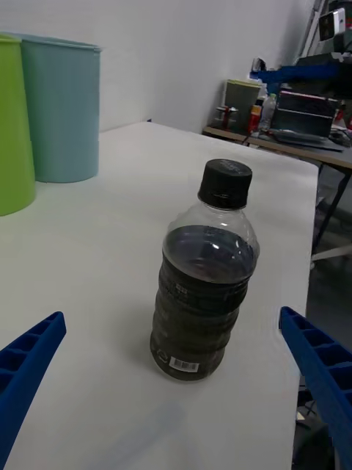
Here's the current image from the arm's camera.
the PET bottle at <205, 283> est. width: 0.063 m
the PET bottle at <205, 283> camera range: 0.186 m
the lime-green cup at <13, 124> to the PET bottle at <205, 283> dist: 0.358 m
